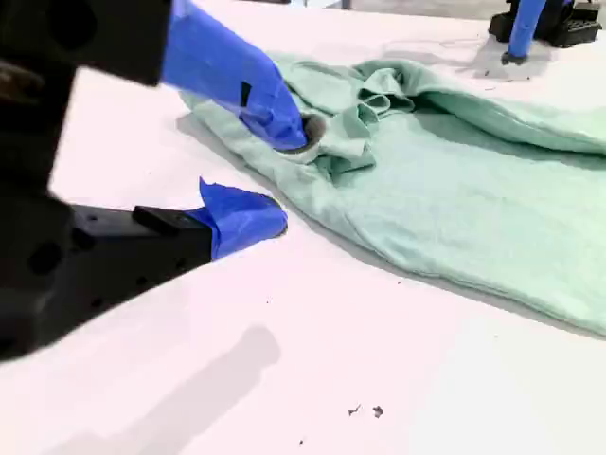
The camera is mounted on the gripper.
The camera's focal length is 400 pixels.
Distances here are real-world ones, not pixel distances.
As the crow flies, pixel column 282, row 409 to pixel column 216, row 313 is 4.9cm.
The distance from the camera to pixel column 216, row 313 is 15.7cm.
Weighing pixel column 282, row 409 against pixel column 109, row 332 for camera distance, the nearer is pixel column 282, row 409.
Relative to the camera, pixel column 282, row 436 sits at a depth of 12.0cm.
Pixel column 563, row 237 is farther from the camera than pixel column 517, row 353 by 4.6cm.
